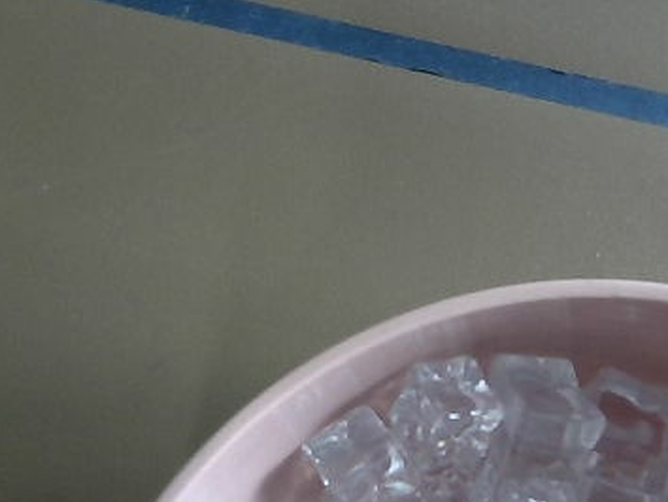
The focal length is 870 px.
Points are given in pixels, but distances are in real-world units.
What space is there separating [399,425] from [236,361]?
74mm

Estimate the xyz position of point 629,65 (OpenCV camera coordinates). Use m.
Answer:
(0.089, -0.056, 0.260)

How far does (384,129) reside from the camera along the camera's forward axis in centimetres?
26.5

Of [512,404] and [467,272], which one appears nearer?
[512,404]

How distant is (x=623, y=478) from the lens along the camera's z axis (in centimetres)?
19.9

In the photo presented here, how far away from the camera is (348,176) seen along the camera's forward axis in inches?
10.41

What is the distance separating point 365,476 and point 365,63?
0.128 m

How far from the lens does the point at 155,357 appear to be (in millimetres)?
264

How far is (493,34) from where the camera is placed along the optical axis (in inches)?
10.45

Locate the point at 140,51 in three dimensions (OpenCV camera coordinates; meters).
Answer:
(-0.059, -0.061, 0.276)

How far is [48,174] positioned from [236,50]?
0.224ft

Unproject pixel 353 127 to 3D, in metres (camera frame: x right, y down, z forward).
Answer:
(0.006, -0.037, 0.266)

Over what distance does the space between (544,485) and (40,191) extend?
17.2 centimetres

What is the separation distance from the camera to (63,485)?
26.3cm

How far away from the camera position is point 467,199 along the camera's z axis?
260 millimetres

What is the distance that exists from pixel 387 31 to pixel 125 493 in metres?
0.159

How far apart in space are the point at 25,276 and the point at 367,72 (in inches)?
4.71

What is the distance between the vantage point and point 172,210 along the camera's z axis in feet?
0.882

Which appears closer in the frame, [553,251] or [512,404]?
[512,404]

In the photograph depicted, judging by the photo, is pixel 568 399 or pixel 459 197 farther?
pixel 459 197

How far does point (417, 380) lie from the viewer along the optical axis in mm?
199
